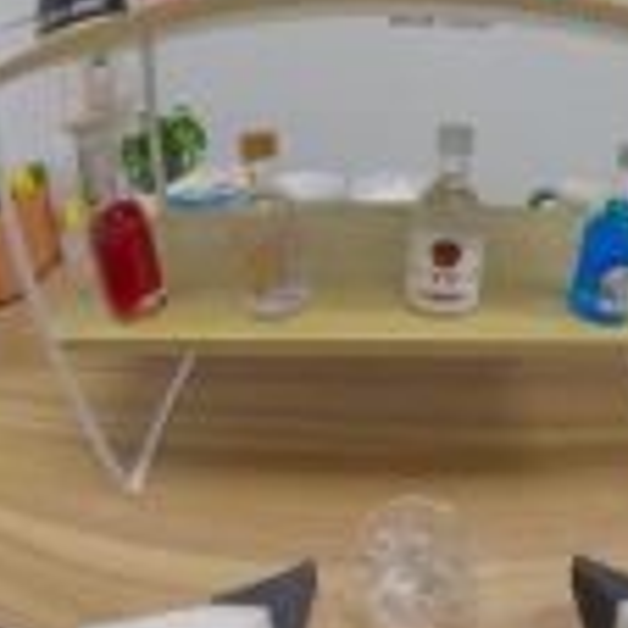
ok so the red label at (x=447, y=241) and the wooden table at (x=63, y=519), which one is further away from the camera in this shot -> the wooden table
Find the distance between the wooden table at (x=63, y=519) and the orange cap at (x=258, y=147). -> about 13.2 inches
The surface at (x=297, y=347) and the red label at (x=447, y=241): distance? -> about 3.7 inches
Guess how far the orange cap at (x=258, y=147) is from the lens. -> about 8.9 inches
